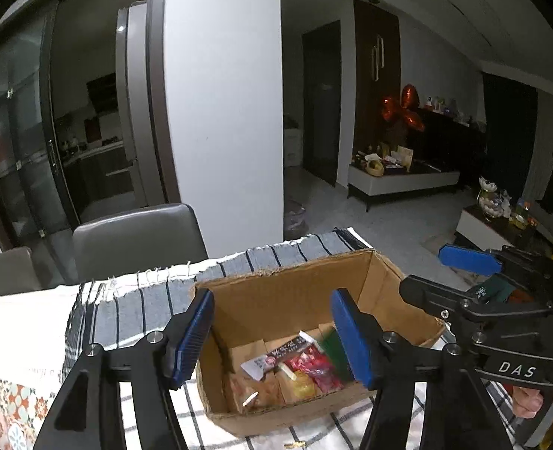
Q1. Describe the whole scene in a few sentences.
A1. An open cardboard box holding several packaged items sits on a table covered with a striped cloth, with black gripper fingers in front of it. A dark chair stands at the far side of the table. Behind it are a white wall or pillar, glass doors on the left, and a room with a dark cabinet and red balloons on the right.

Q2. How far is point x=175, y=165 away from the open cardboard box @ x=298, y=297 in millimetres?
A2. 1046

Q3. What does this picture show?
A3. It shows a black gripper reaching toward a cardboard box of small packaged items on a cloth-covered table inside a home.

Q4. Seen from the camera, which is farther off, the snacks @ x=298, y=369 or point x=457, y=214?
A4. point x=457, y=214

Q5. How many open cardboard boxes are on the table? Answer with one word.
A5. One

Q6. From this vantage point, how far off is the open cardboard box @ x=298, y=297 in millimetres?
A6. 288

